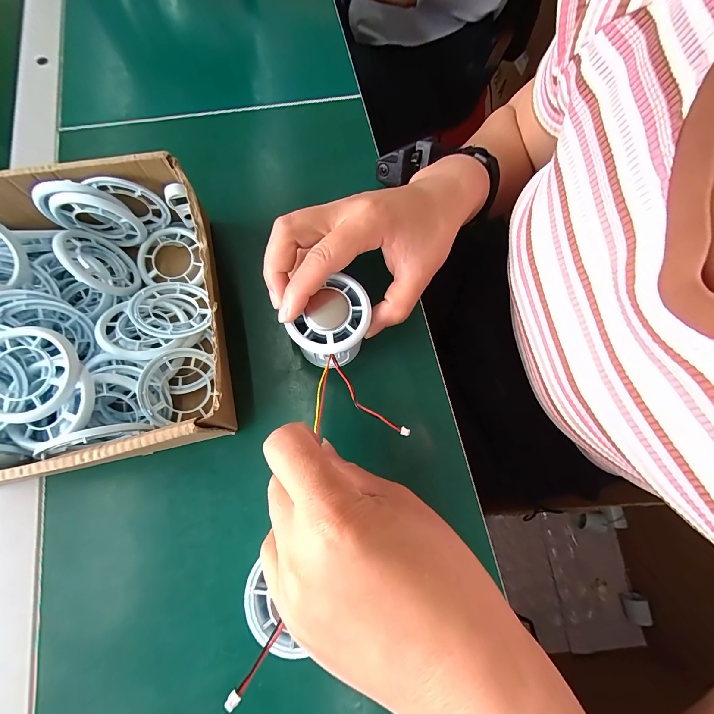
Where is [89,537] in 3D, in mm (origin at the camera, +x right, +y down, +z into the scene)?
(-182, 123, 225)

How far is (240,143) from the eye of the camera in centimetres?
38.1

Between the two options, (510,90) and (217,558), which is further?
(510,90)

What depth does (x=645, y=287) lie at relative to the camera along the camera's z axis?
0.163m

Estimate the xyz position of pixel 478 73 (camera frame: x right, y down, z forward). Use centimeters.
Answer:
(21.3, -49.9, 58.5)

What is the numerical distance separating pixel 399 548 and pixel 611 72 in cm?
25.7

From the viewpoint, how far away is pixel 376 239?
20.8cm

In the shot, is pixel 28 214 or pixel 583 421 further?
pixel 28 214

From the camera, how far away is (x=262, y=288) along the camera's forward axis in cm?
28.5

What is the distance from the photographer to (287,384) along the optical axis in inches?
10.32

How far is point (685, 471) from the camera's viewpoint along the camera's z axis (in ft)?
0.544

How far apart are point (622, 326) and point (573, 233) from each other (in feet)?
0.219

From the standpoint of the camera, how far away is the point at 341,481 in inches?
5.26

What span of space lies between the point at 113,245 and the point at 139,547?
0.746ft

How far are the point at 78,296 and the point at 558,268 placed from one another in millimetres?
350

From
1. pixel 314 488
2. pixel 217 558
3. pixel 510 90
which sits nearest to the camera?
pixel 314 488

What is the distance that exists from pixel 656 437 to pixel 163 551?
12.15 inches

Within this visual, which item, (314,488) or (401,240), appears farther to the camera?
(401,240)

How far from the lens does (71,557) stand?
0.729 ft

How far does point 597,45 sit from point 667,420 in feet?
0.670

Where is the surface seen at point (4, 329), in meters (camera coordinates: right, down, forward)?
(-0.215, -0.017, 0.202)

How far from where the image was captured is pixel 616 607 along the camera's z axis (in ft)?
2.710

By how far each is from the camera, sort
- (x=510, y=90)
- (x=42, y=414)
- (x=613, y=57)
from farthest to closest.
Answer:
(x=510, y=90), (x=42, y=414), (x=613, y=57)
